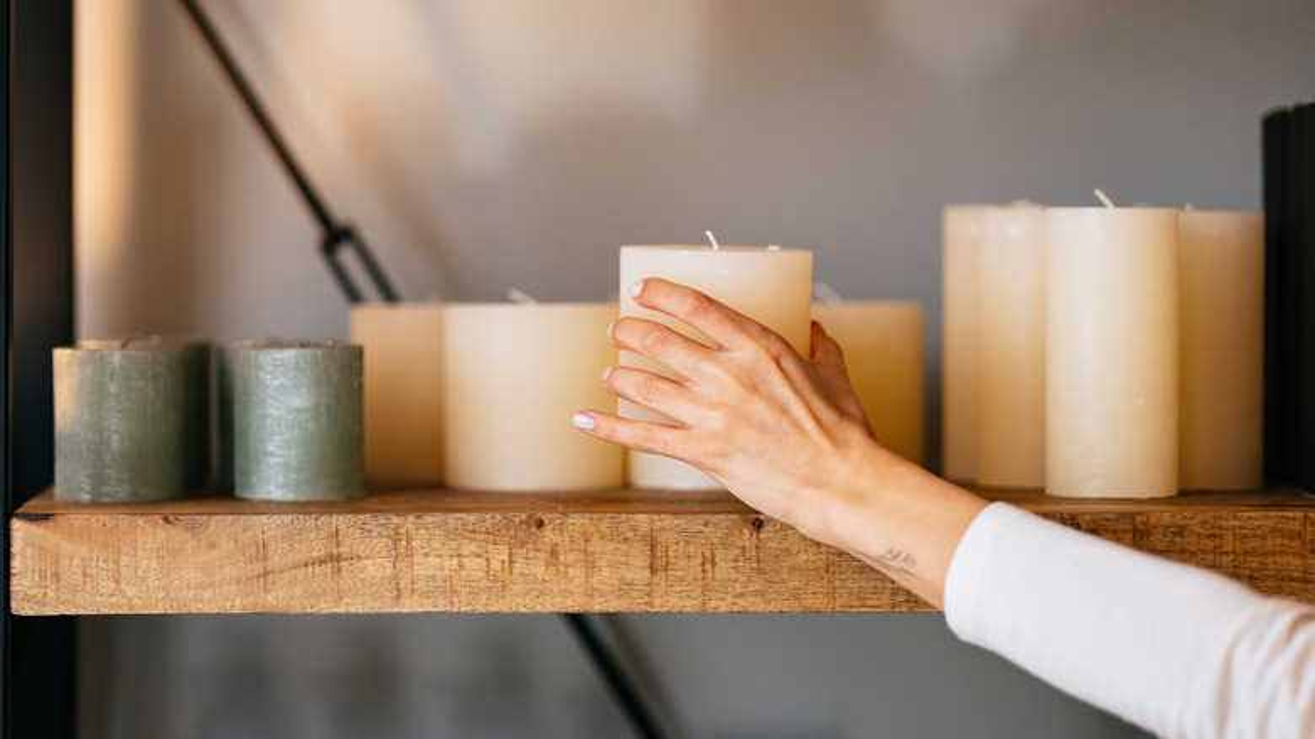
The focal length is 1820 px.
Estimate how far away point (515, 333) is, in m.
0.98
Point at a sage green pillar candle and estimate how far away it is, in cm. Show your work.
Position in the image: (297, 420)
Edges: (295, 343), (300, 500)
Apparent size = √((300 - 295)² + (500 - 343)²) = 157 px
Actual size ≈ 8.1 cm
Distance from the camera = focal length × actual size / apparent size = 1820 × 8.1 / 157 = 93.9 cm
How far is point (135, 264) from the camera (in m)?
1.17
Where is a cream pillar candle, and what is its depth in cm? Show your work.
Position in the image: (1113, 353)
Edges: (1113, 208), (1113, 495)
Apparent size = 495 - 208 = 287 px
Actual size ≈ 15.1 cm
Distance from the camera = focal length × actual size / apparent size = 1820 × 15.1 / 287 = 95.8 cm
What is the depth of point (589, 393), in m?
0.99
